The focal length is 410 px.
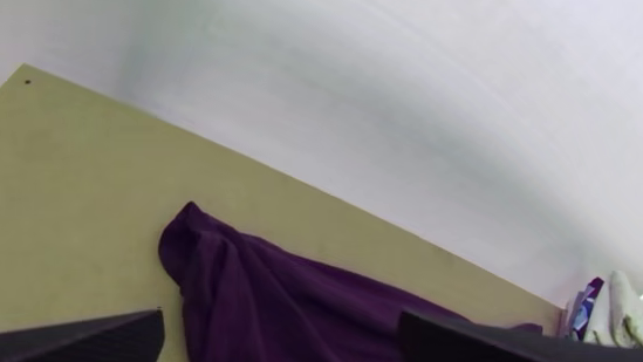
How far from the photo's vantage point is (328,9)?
39.8 cm

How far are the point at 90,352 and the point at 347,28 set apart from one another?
0.409 m

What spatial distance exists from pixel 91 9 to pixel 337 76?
29.5cm

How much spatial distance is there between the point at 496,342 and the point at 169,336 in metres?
0.278

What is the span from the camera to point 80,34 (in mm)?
395

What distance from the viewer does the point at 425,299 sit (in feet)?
1.565

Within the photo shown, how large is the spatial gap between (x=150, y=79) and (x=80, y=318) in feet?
0.996

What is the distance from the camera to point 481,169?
542mm

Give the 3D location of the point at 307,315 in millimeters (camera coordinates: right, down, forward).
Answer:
(-12, 122, 354)

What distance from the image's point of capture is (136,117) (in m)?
0.400

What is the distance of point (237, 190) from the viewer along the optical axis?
16.40 inches

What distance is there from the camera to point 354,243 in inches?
18.35

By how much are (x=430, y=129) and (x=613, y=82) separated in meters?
0.275

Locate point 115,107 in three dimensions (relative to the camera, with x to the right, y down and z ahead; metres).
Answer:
(-0.220, -0.085, 0.393)

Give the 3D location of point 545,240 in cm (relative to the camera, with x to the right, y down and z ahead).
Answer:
(40.8, 9.7, 64.8)

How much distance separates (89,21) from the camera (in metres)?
0.385

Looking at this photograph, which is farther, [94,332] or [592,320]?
[592,320]

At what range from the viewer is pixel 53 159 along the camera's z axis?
314 millimetres

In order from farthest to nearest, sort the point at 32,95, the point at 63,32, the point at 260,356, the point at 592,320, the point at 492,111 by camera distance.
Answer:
1. the point at 592,320
2. the point at 492,111
3. the point at 63,32
4. the point at 32,95
5. the point at 260,356

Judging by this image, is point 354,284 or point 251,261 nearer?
point 251,261

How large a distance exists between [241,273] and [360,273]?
160mm

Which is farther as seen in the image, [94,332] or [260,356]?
[260,356]

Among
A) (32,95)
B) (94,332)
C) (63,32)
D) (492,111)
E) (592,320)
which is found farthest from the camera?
(592,320)
